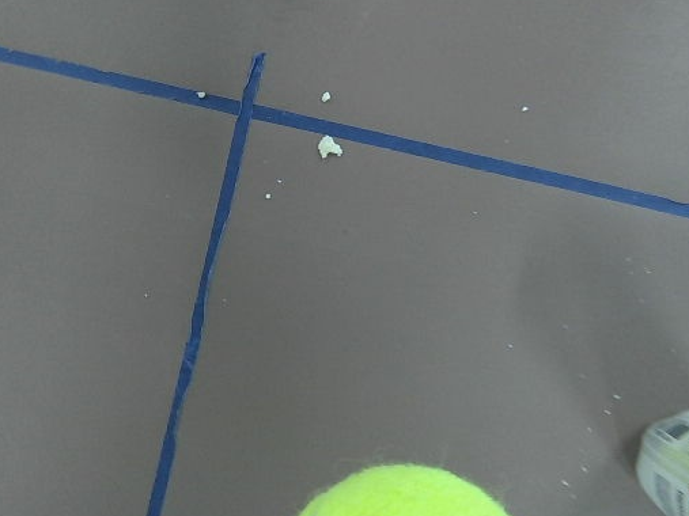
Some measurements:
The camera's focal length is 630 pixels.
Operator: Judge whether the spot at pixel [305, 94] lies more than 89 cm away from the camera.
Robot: no
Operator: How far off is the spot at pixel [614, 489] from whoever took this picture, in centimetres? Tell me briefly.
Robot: Approximately 43.4 cm.
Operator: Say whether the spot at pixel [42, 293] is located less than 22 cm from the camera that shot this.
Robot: no
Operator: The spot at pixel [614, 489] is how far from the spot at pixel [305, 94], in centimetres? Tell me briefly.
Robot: About 35.0 cm, straight-line.
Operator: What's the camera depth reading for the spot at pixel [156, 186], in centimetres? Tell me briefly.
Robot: Estimated at 44.1 cm.
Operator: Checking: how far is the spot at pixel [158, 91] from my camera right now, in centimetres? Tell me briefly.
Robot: Maybe 43.9 cm.
